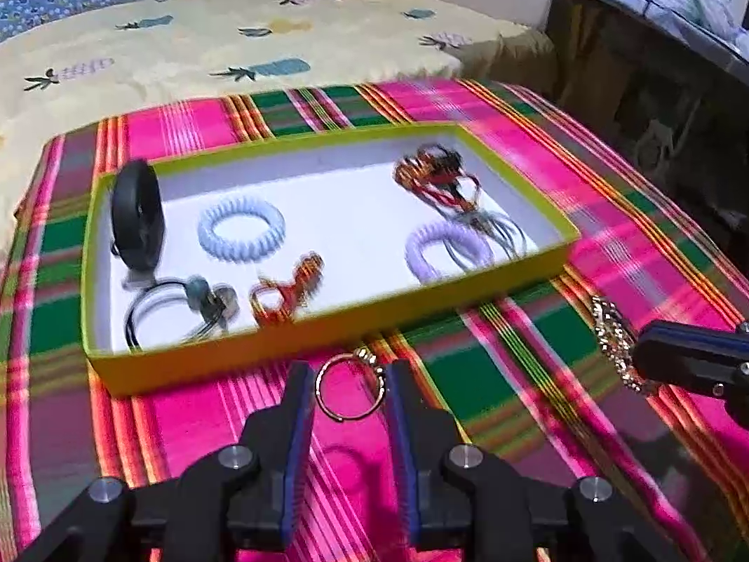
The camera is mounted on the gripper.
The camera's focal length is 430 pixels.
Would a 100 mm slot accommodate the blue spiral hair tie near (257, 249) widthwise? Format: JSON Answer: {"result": true}
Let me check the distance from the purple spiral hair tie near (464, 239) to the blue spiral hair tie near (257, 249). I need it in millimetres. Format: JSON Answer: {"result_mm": 129}
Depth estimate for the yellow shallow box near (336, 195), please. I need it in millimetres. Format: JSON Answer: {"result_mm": 301}
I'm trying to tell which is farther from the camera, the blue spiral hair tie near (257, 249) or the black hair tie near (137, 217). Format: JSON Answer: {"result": "blue spiral hair tie"}
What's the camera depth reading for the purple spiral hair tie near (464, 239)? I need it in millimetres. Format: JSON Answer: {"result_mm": 268}
